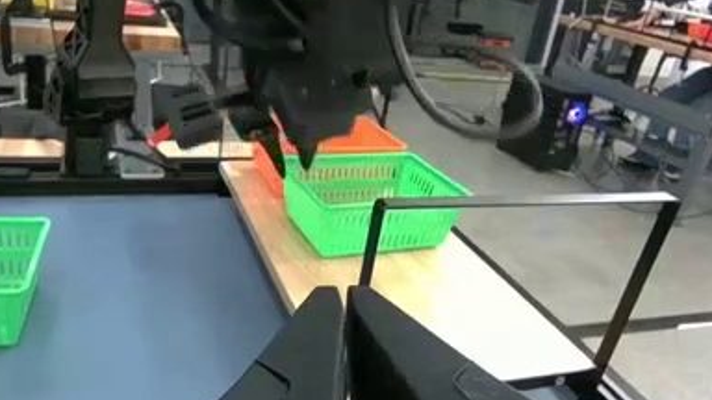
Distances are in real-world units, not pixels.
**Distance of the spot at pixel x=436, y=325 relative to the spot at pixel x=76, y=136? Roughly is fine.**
0.4 m

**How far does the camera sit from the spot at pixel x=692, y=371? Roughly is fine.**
2.0 m

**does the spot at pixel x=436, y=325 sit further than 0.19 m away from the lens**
Yes

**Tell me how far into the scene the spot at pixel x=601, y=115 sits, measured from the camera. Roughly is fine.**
3.7 m

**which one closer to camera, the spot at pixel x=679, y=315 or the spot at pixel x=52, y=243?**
The spot at pixel x=52, y=243

